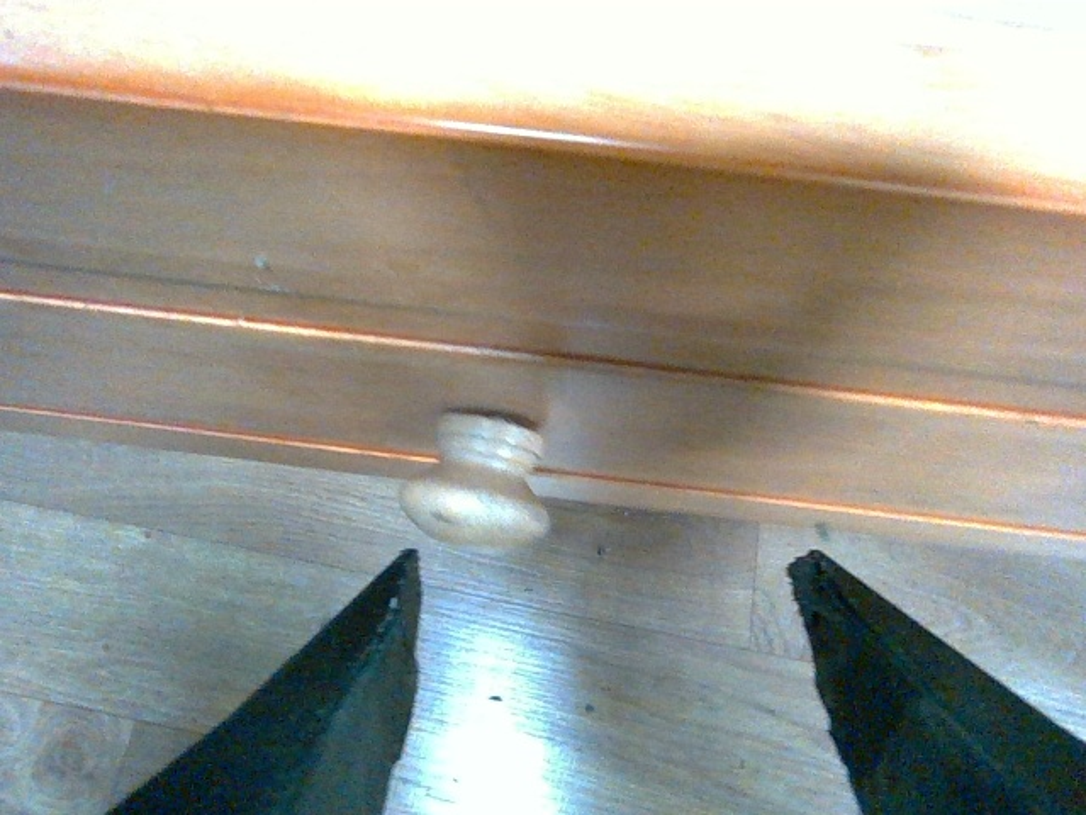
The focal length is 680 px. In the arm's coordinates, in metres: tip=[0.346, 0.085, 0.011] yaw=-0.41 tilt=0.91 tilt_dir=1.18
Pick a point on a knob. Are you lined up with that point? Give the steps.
Knob: pixel (474, 486)
Where the gripper would land if it went straight down: (562, 657)
Offset right in the picture ≈ -0.019 m
Offset up in the picture ≈ 0.011 m
Picture right, in the arm's axes = (cos(yaw), sin(yaw)) = (cos(-0.41), sin(-0.41)) = (0.917, -0.399)
Picture up, in the arm's axes = (-sin(yaw), cos(yaw)) = (0.399, 0.917)
Move = offset right * picture right + offset up * picture up = -0.019 * (0.917, -0.399) + 0.011 * (0.399, 0.917) = (-0.013, 0.018) m
Target = tip + move = (0.346, 0.085) + (-0.013, 0.018) = (0.333, 0.103) m
Distance to move = sqrt((-0.013)^2 + 0.018^2) = 0.022 m
Lined up (within 0.02 m)? 0.022 >= 0.02, so no
